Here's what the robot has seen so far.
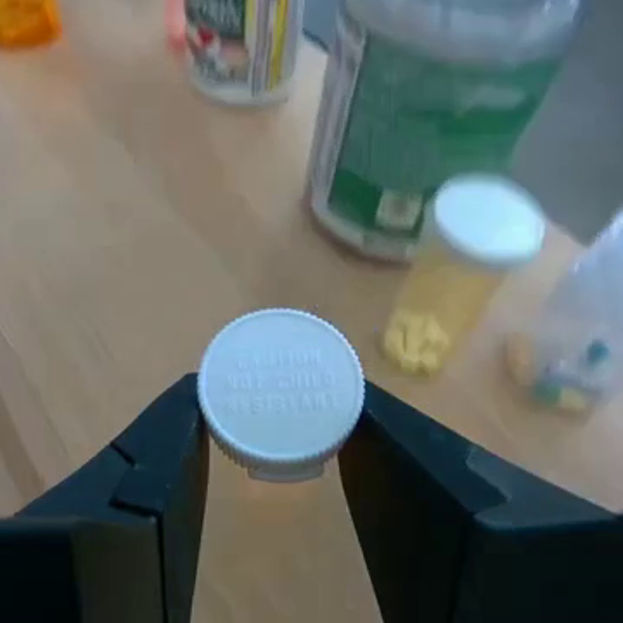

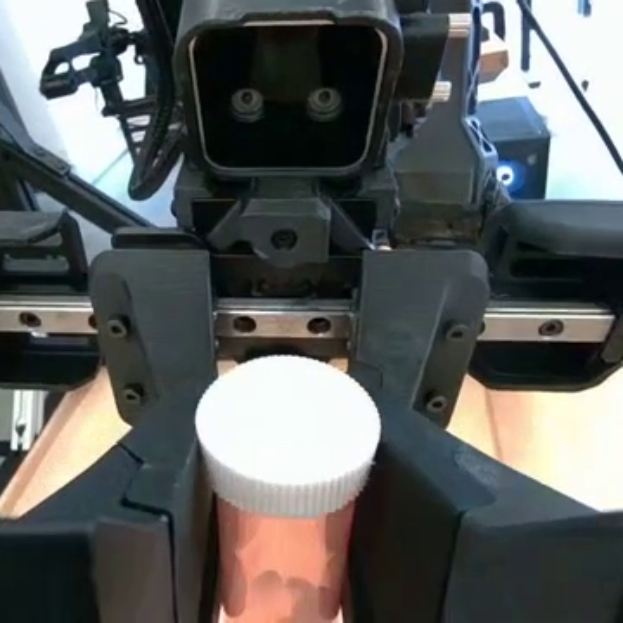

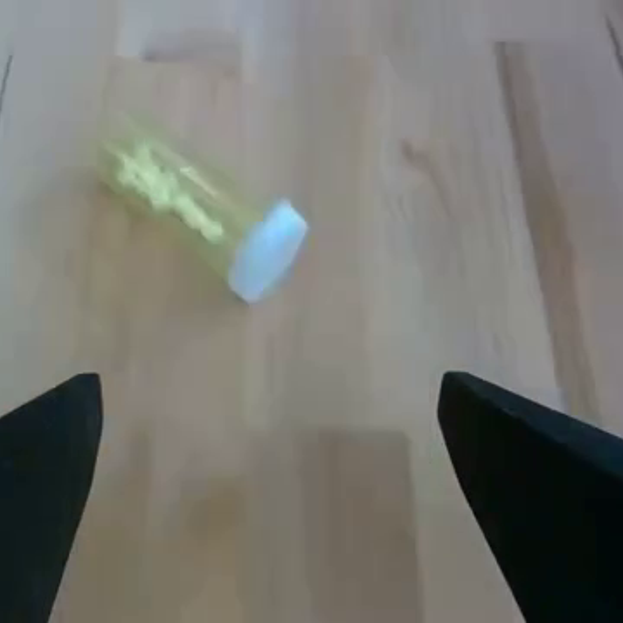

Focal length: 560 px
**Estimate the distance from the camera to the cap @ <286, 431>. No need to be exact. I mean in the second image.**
The cap @ <286, 431> is at a depth of 8 centimeters.

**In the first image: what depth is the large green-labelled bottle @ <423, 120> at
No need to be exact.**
The distance from the camera to the large green-labelled bottle @ <423, 120> is 15 centimeters.

